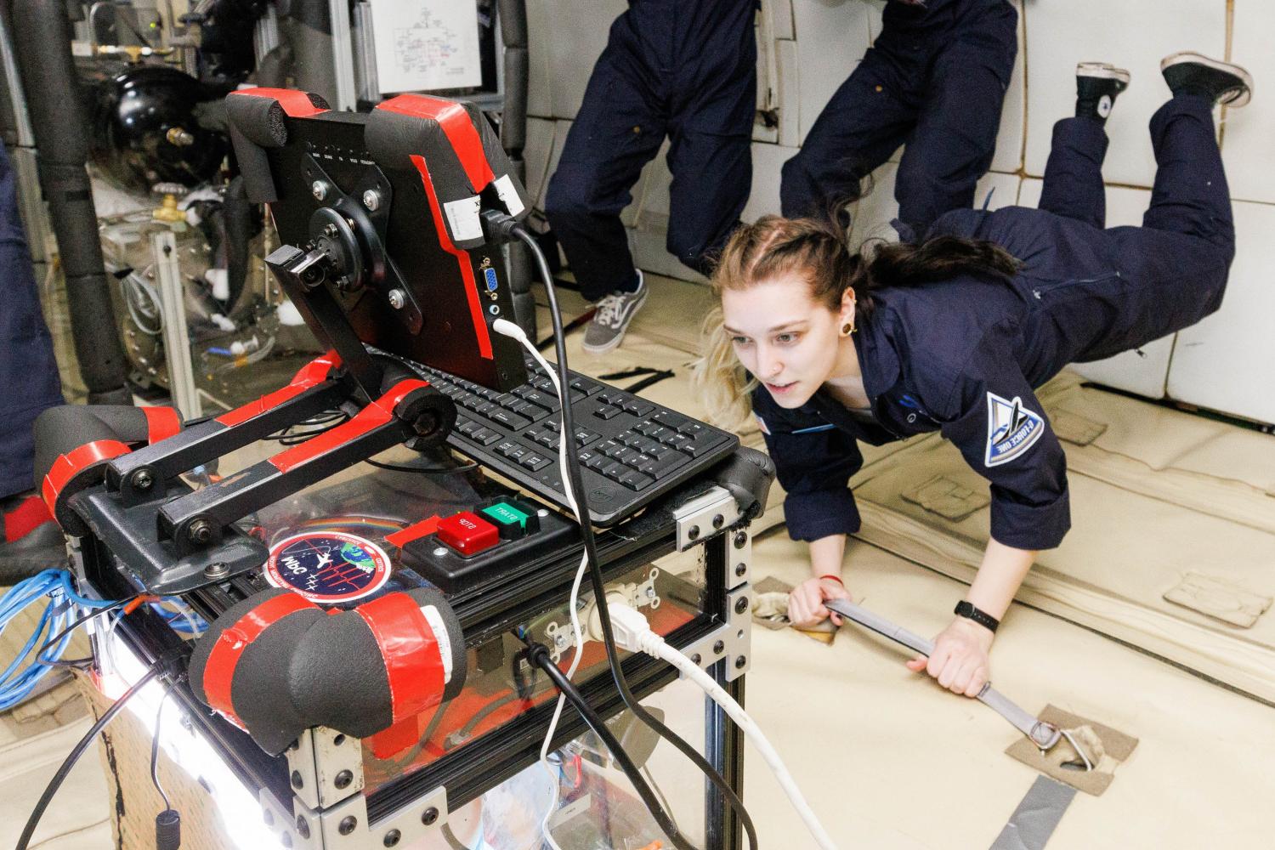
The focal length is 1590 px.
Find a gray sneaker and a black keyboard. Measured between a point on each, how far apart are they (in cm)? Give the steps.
Gray sneaker: pixel (614, 319), depth: about 373.0 cm
Black keyboard: pixel (603, 439), depth: about 168.9 cm
Offset across the image: about 26.4 cm
Depth offset = 373.0 - 168.9 = 204.1 cm
Straight-line distance = sqrt(offset across the image^2 + depth offset^2) = sqrt(26.4^2 + 204.1^2) = 205.8 cm
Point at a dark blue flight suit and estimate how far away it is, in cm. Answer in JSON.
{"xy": [1020, 329], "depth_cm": 242.1}
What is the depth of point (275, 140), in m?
1.628
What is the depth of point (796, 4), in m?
3.584
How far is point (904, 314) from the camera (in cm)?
230.8
